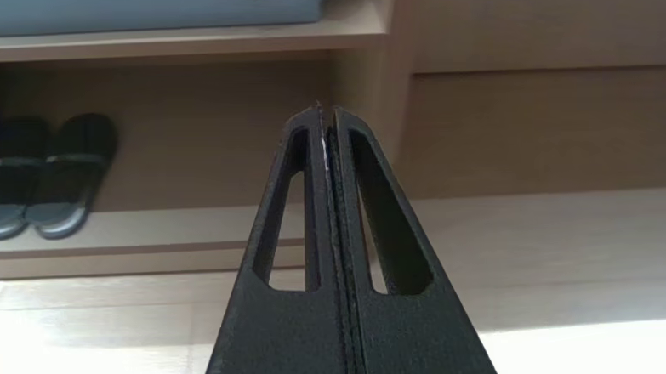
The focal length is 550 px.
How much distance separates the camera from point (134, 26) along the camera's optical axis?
0.598 m

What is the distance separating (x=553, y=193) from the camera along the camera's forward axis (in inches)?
41.67

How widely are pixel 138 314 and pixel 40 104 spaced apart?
0.500 m

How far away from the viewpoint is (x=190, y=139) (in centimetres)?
99.8

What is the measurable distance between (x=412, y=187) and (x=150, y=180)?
18.60 inches

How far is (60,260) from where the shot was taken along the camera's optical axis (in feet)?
2.728

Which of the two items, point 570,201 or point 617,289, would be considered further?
point 570,201

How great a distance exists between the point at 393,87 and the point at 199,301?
1.463 ft

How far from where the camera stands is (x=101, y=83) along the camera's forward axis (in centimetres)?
108.9

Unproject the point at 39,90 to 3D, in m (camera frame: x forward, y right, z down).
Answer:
(1.065, -0.599, -0.197)

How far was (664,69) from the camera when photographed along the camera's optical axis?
1.331 metres

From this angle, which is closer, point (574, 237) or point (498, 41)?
point (574, 237)

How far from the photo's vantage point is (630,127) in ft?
3.899

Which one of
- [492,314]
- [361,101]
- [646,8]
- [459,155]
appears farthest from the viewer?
[646,8]

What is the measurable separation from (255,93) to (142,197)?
330 millimetres

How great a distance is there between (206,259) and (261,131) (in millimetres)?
275

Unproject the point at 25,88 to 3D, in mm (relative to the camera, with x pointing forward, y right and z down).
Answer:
(1066, -631, -201)

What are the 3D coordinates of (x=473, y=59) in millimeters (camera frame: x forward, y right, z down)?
(1270, 313, -290)

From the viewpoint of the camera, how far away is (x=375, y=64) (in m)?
0.680

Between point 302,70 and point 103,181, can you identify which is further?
point 302,70

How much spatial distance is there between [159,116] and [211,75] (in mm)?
158

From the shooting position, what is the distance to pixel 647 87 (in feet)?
4.196

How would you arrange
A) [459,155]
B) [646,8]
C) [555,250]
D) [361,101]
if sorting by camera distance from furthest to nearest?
[646,8] → [459,155] → [555,250] → [361,101]
